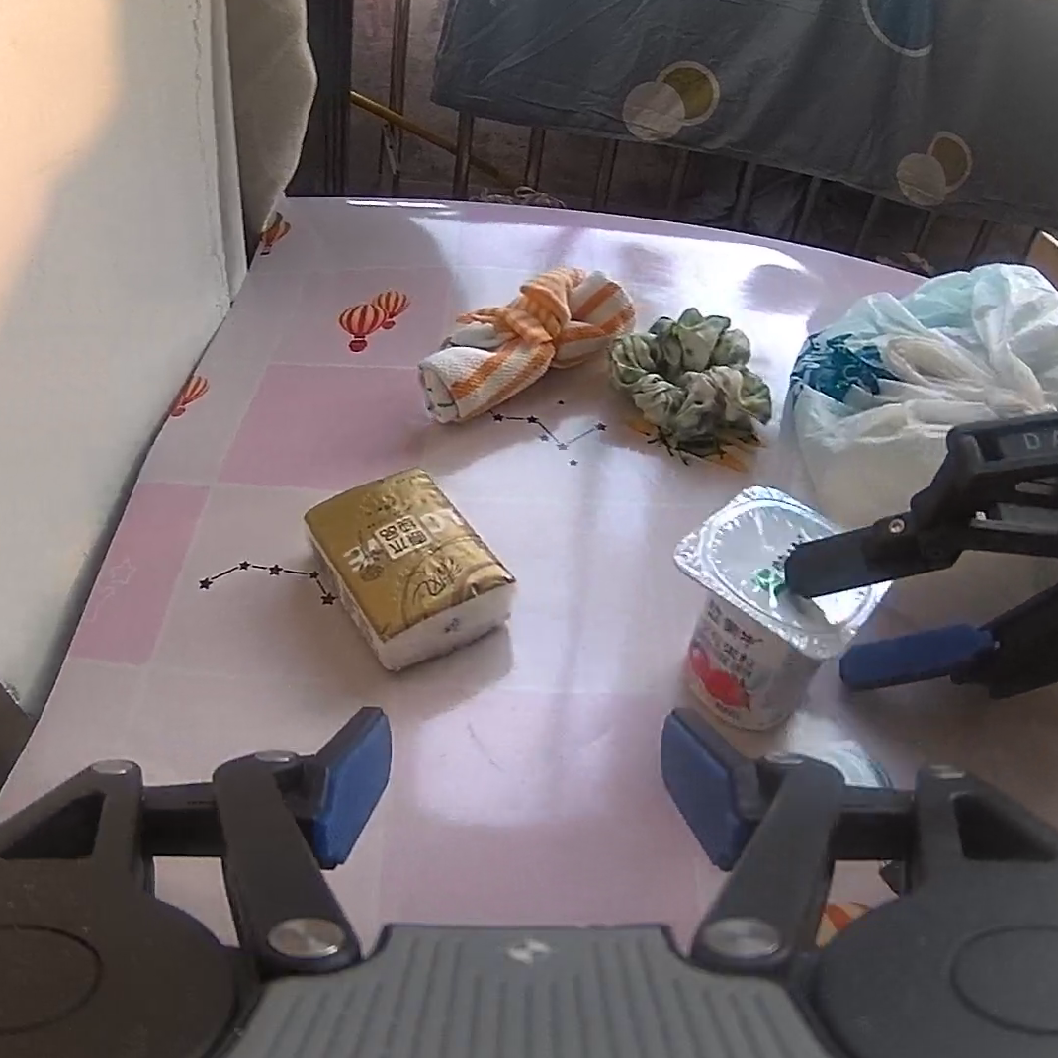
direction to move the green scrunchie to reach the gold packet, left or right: left
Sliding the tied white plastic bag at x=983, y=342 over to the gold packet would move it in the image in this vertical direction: down.
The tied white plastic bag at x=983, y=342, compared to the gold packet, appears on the right side in the image.
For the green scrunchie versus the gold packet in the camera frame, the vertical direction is up.
